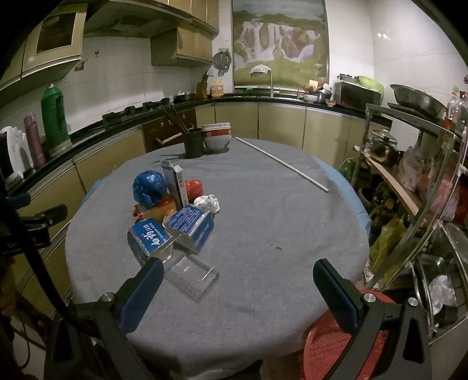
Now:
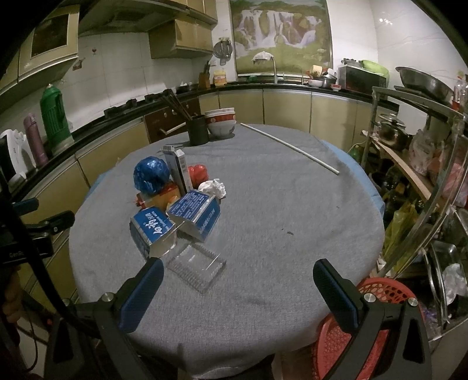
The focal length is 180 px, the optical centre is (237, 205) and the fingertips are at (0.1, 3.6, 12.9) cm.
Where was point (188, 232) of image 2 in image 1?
[184, 245]
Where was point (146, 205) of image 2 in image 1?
[144, 217]
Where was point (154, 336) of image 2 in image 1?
[151, 340]
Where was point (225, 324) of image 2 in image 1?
[218, 330]
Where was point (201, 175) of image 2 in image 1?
[196, 190]
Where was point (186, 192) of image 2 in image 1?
[182, 206]
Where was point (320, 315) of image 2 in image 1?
[306, 323]
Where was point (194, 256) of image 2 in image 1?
[189, 267]
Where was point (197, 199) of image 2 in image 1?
[193, 214]
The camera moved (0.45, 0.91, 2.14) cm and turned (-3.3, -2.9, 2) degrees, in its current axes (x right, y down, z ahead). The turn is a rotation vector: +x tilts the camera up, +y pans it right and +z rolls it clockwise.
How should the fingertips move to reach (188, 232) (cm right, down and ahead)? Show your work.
In image 1: (184, 245)
Lens distortion: small
Corrected for the turn = (184, 245) rotated by (3.3, 2.9, -2) degrees = (196, 235)
Parallax in x = 196 − 188 = 8 px, too small to triangulate
Estimated depth ≈ 28.3 cm
Right of the camera ≈ -7.8 cm
Down from the camera ≈ 4.4 cm
Offset = (right, down, depth) − fingertips = (-7.8, 4.4, 28.3) − (0.1, 3.6, 12.9) = (-7.9, 0.8, 15.4) cm
Between the fingers? no
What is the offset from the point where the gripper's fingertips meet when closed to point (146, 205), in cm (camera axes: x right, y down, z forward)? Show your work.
In image 1: (144, 217)
Lens distortion: too large to triangulate
Estimated depth ≈ 30.7 cm
Right of the camera ≈ -16.8 cm
Down from the camera ≈ 0.0 cm
Offset = (right, down, depth) − fingertips = (-16.8, 0.0, 30.7) − (0.1, 3.6, 12.9) = (-16.9, -3.6, 17.8) cm
Between the fingers? no
